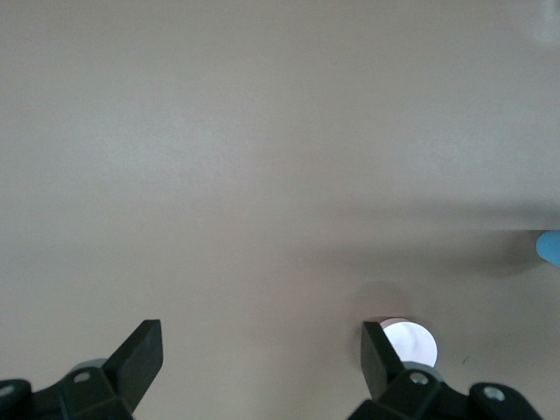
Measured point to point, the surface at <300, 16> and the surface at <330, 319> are 54 centimetres apart.
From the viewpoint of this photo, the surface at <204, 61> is 57 centimetres away.
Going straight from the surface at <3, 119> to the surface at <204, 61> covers 36 centimetres.
